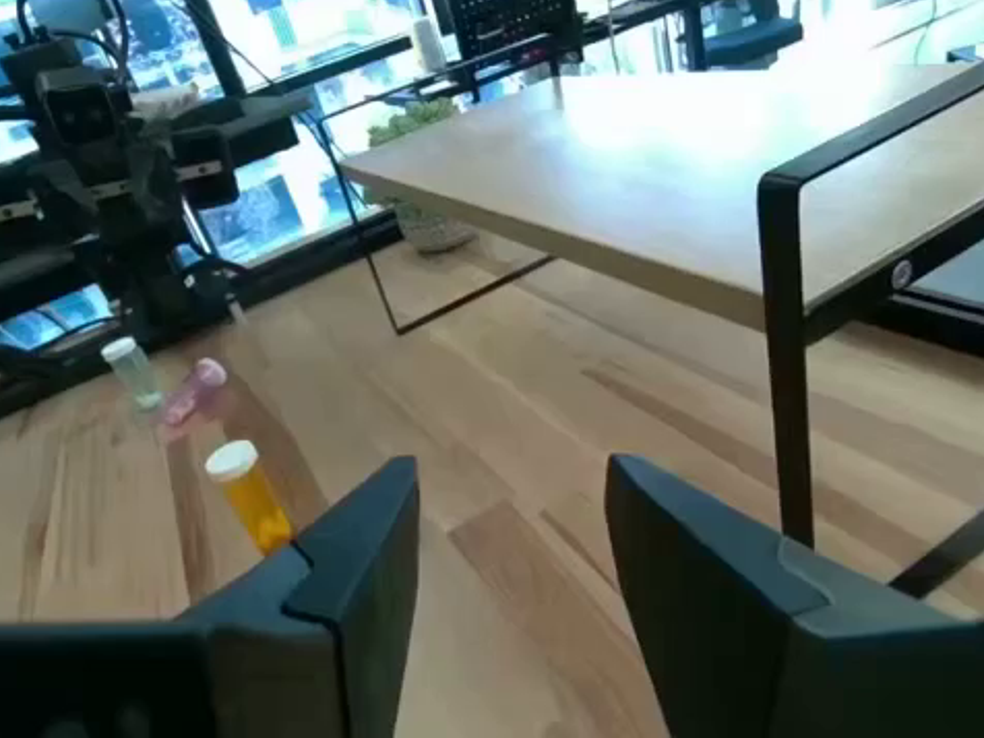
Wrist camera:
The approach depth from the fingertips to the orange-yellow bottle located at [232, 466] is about 21 centimetres.
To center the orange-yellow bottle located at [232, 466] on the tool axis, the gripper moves 13 centimetres to the left and 11 centimetres down.
